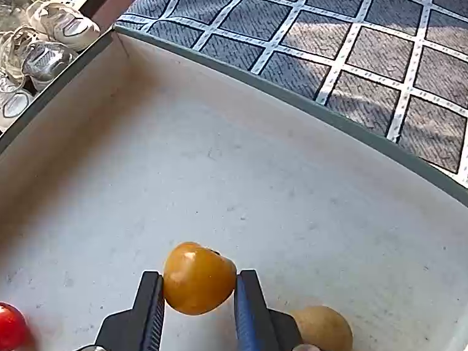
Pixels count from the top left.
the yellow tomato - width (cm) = 2.3
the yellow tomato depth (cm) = 11.3
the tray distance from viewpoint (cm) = 16.3
